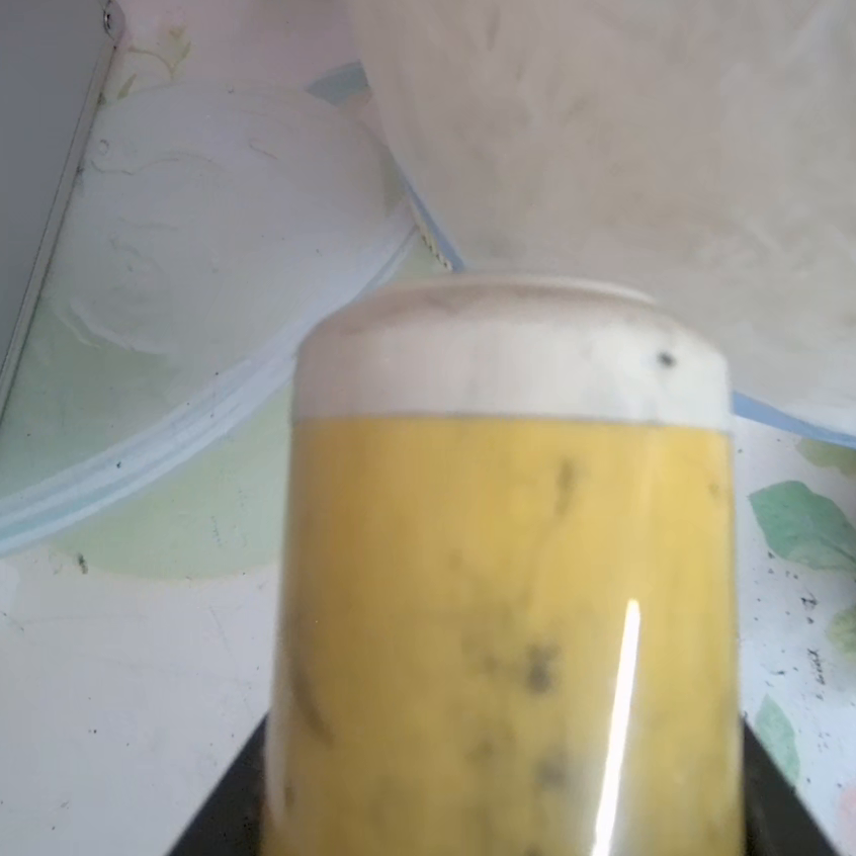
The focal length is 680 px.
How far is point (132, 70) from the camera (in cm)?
30.3
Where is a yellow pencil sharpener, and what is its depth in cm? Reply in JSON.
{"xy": [502, 632], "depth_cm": 5.9}
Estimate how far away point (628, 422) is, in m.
0.064
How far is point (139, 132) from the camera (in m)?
0.296
